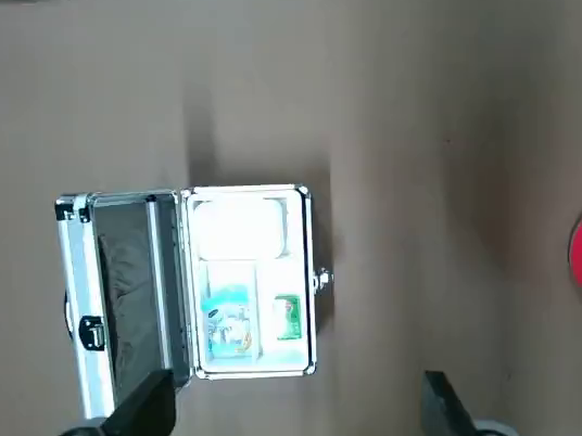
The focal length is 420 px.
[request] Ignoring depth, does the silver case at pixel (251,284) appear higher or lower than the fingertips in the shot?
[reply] Higher
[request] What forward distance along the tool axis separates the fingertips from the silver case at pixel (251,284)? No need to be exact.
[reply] 401 mm
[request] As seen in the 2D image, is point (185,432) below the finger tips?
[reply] Yes
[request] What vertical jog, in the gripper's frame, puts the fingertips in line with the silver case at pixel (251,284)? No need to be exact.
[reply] Down by 59 mm
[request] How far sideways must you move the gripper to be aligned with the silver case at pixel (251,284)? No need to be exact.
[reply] Left by 94 mm
